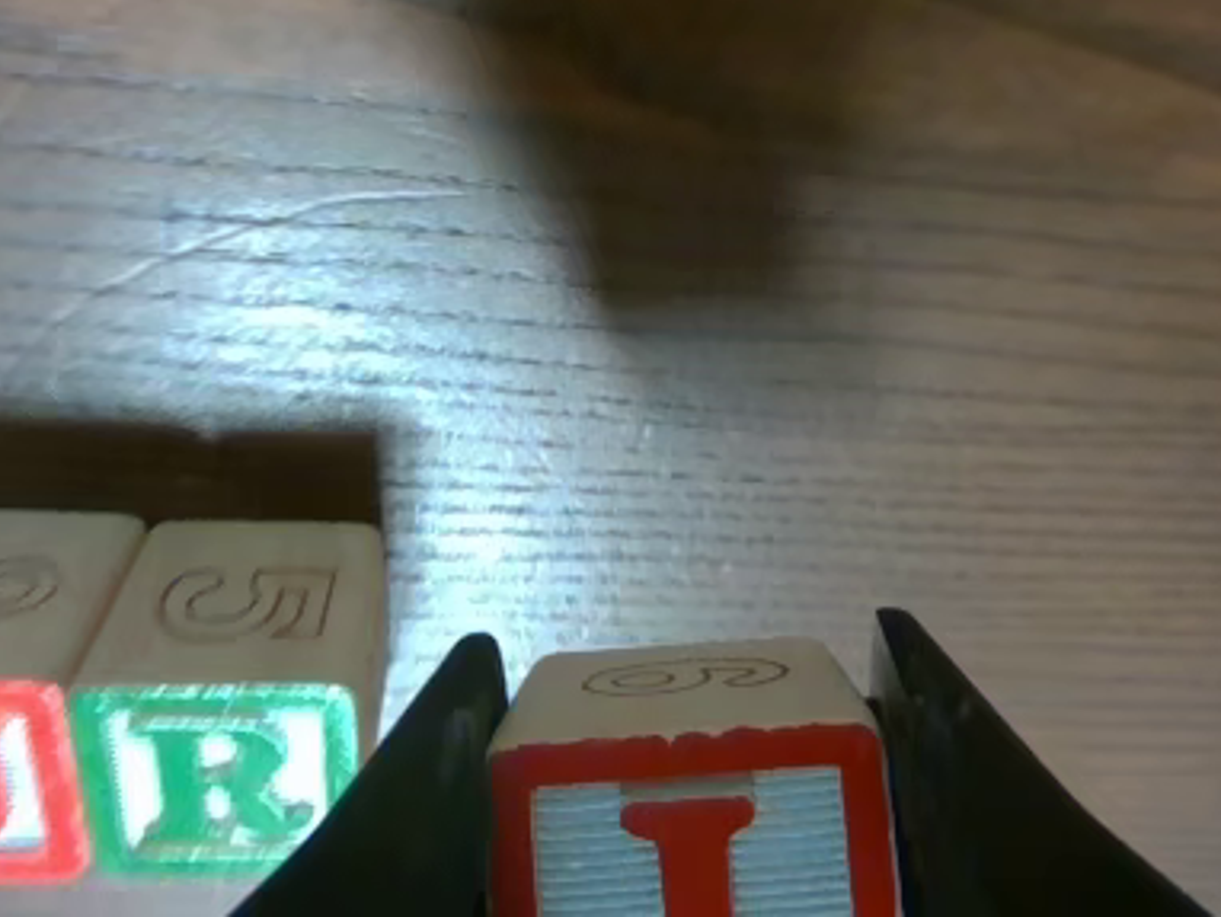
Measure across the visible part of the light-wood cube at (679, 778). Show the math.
Actual size: about 2.8 cm
Edges: (493, 778), (883, 778)
Apparent size = 883 - 493 = 390 px
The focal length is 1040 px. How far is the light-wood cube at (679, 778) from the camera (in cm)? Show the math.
Depth = focal length * actual size / apparent size = 1040 * 2.8 / 390 = 7.5 cm
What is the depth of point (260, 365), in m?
0.128
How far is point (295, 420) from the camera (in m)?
0.132
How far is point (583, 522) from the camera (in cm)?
14.4
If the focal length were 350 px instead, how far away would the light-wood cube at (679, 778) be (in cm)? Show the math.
Depth = focal length * actual size / apparent size = 350 * 2.8 / 390 = 2.5 cm
